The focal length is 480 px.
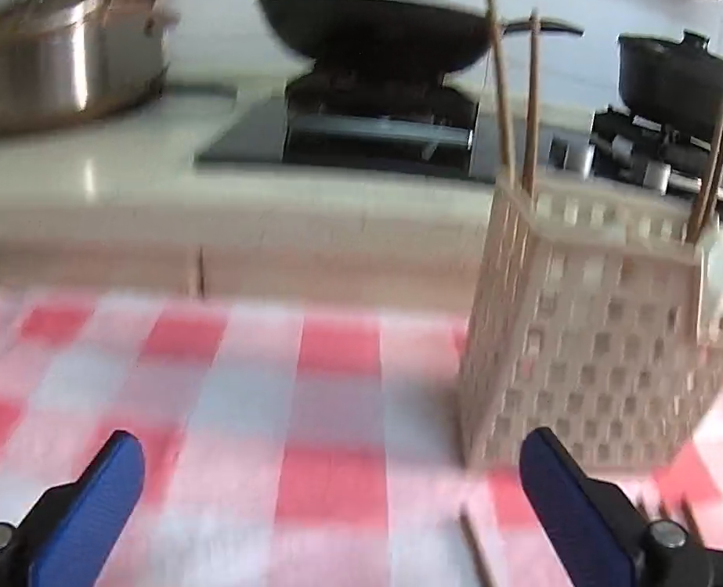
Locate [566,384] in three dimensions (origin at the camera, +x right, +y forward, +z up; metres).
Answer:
(0.098, 0.214, -0.043)

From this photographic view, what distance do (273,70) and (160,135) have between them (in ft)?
1.368

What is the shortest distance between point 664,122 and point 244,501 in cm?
66.0

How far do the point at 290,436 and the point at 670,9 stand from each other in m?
1.076

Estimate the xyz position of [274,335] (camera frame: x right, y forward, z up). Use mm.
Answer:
(-63, 346, -30)

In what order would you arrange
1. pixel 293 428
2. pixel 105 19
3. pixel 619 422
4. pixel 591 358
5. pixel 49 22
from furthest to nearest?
pixel 105 19 > pixel 49 22 > pixel 293 428 > pixel 619 422 > pixel 591 358

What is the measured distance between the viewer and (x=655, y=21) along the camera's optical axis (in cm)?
74.8

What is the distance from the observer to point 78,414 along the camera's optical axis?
0.254 m

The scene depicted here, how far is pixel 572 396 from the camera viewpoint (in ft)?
0.713

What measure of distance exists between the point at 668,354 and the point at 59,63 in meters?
0.642

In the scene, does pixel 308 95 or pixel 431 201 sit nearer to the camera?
pixel 431 201

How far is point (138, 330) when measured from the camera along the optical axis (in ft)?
1.097

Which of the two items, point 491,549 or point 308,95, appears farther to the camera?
point 308,95

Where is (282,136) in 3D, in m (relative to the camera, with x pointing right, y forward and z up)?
(-0.078, 0.462, 0.157)

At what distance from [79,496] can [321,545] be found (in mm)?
156

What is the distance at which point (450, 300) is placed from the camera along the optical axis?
376 millimetres

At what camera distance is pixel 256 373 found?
309 mm

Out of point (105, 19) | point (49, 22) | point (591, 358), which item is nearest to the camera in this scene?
point (591, 358)

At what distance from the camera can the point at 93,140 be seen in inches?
18.34

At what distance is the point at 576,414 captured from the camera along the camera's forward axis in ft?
0.734

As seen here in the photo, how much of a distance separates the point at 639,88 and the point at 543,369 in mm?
560

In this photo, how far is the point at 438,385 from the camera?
316mm

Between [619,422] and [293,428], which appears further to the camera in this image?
[293,428]
